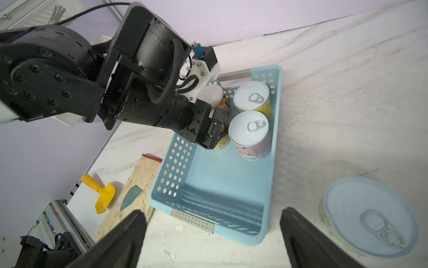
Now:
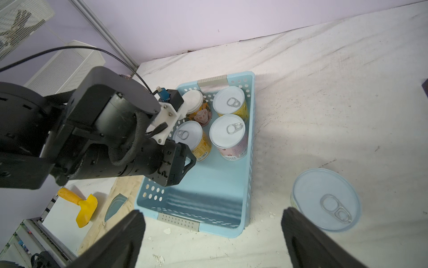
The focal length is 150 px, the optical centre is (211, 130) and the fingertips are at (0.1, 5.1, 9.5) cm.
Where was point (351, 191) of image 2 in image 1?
[405, 210]
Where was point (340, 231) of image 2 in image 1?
[388, 256]
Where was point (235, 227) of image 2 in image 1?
[253, 234]
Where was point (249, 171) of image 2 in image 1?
[272, 174]
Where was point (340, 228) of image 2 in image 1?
[388, 253]
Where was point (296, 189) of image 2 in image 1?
[330, 200]
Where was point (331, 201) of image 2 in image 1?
[376, 218]
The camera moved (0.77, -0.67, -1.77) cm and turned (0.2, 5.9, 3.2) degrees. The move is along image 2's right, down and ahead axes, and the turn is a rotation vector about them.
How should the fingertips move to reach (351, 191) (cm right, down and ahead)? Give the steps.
Match in image 1: (405, 210)
Lens distortion: small
Without the rotation = (405, 210) rotated by (-0.2, -5.9, -3.2) degrees = (372, 192)
Shift in x = 372 - 351 = 21 px
Pixels from centre = 372 - 211 = 161 px
Depth = (focal length * move right - pixels from centre * move ahead) / shift = (150 * 0.77 - 161 * (-1.77)) / 21 = (115.5 - (-284.97)) / 21 = 400.47 / 21 = 19.1 cm
Right of the camera ≈ 17.9 cm
Down from the camera ≈ 7.3 cm
Offset = (right, down, depth) - fingertips = (17.9, 7.3, 19.1) - (0.1, 5.1, 9.5) = (17.8, 2.2, 9.6) cm
If I closed now, would that point be between the fingertips? no
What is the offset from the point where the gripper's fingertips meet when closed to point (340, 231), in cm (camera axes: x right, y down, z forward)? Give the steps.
Match in image 1: (388, 256)
Lens distortion: small
Without the rotation = (388, 256) rotated by (-0.2, -5.9, -3.2) degrees = (361, 235)
Shift in x = 361 - 340 = 21 px
Pixels from centre = 361 - 211 = 150 px
Depth = (focal length * move right - pixels from centre * move ahead) / shift = (150 * 0.77 - 150 * (-1.77)) / 21 = (115.5 - (-265.5)) / 21 = 381 / 21 = 18.1 cm
Right of the camera ≈ 15.6 cm
Down from the camera ≈ 11.2 cm
Offset = (right, down, depth) - fingertips = (15.6, 11.2, 18.1) - (0.1, 5.1, 9.5) = (15.5, 6.1, 8.6) cm
If I closed now, would that point be between the fingertips? no
